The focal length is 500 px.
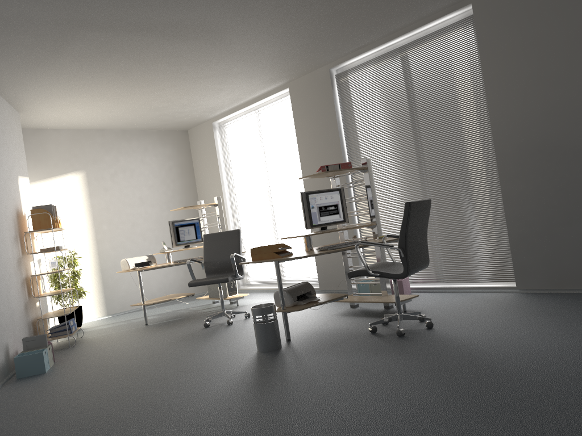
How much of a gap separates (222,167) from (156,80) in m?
2.69

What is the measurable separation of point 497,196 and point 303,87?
3.05 m

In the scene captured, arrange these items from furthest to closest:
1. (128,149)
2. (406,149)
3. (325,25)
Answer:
(128,149) → (406,149) → (325,25)

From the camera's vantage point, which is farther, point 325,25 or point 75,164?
point 75,164

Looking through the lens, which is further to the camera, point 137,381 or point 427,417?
point 137,381

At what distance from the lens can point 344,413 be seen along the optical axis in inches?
103

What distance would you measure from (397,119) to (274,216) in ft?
8.61

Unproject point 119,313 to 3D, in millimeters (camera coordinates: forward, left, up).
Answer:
(7993, 2718, -1519)

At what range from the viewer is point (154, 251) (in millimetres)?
8535

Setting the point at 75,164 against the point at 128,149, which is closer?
the point at 75,164

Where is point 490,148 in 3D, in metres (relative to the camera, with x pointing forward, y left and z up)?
(5.15, -2.03, 0.71)

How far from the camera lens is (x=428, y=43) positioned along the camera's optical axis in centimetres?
553

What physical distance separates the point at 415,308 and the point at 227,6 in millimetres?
3330

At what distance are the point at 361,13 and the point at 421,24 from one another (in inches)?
33.2

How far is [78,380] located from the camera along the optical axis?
416 cm

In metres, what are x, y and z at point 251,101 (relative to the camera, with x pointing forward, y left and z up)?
(7.79, 0.61, 1.80)

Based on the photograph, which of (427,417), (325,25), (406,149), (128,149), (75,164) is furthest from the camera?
(128,149)

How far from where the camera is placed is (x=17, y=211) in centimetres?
584

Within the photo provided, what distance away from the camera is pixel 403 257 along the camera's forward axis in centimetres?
395

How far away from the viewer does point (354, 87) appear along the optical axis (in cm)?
635

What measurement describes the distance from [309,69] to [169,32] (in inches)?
91.8

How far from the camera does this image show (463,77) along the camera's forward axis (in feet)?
17.3

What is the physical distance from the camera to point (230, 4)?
14.5 ft
